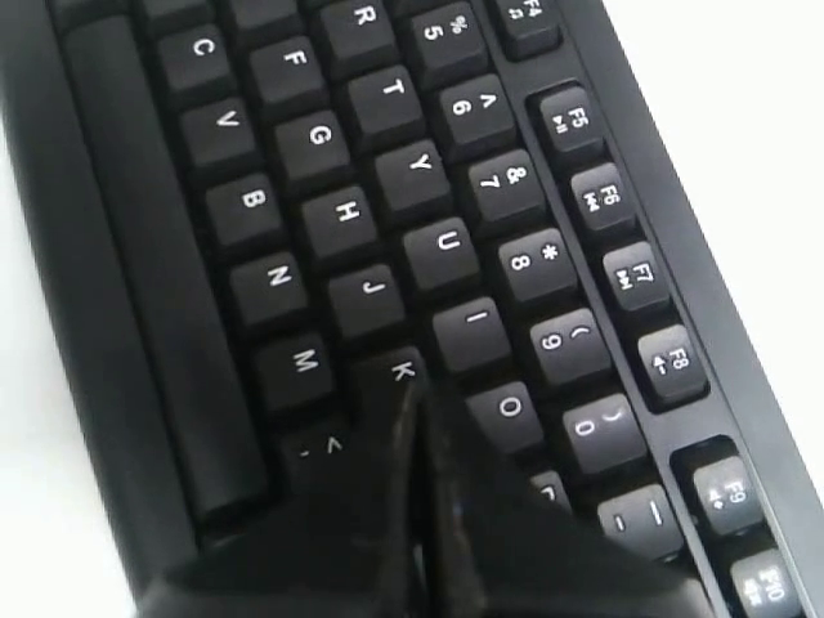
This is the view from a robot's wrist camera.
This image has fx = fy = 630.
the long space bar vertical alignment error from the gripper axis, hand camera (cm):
2.9 up
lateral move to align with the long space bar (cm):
6.1 left
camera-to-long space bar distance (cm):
14.1
